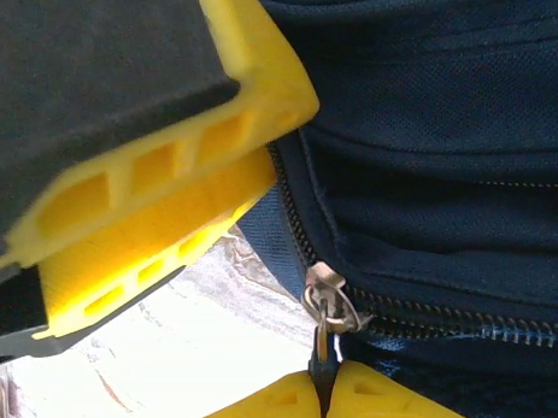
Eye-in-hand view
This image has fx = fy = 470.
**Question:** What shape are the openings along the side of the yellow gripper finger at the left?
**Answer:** The openings are roughly four-sided, with slanted edges.

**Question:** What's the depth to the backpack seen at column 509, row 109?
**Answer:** 98 mm

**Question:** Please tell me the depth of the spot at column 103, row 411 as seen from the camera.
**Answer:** 209 mm

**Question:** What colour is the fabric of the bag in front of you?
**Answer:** The bag's fabric is dark navy blue.

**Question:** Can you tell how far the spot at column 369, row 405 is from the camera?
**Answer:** 74 mm

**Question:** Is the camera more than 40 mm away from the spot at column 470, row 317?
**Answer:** Yes

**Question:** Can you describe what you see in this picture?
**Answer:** I see a close-up of a dark blue fabric bag on a pale, streaked surface, with yellow and black gripper fingers close by and one pair at the bag's metal zipper pull.

